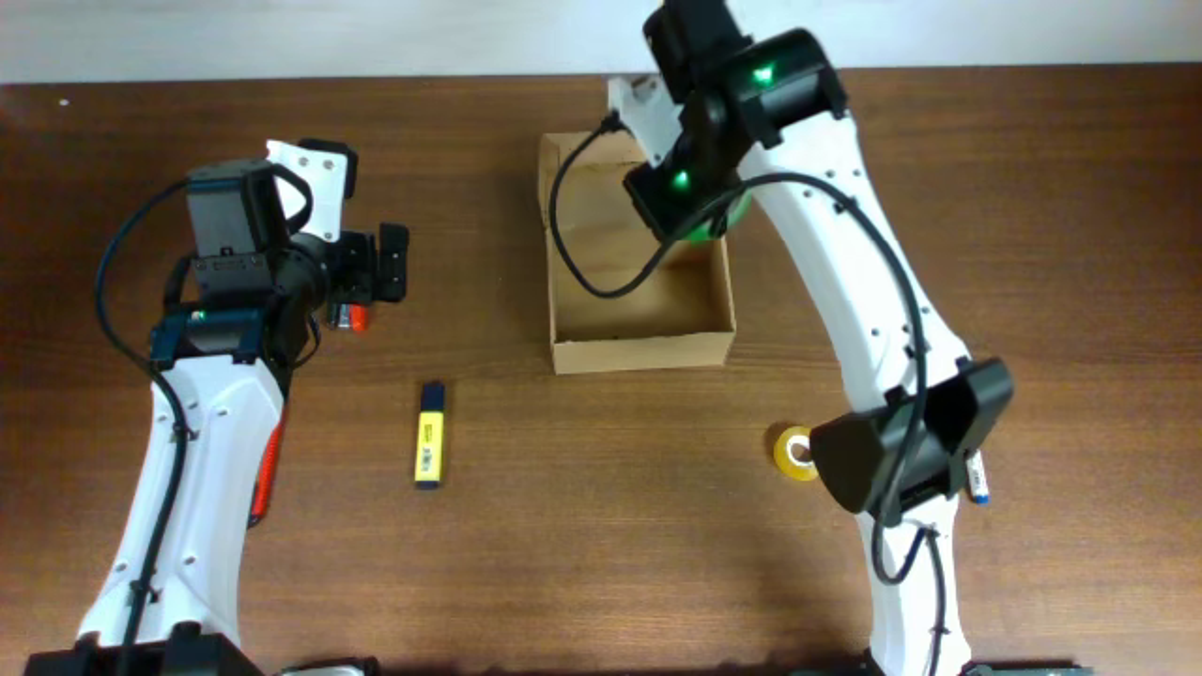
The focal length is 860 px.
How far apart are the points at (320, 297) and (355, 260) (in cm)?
4.9
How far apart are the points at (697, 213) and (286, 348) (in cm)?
33.6
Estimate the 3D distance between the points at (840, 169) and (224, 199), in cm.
39.5
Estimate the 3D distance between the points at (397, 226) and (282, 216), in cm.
11.9
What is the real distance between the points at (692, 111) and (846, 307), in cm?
16.1
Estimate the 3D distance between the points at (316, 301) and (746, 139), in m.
0.351
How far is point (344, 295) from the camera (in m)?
0.716
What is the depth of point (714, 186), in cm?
65.0
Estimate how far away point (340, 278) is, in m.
0.706
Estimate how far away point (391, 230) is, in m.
0.717
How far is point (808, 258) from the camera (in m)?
0.537
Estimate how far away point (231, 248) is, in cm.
57.6
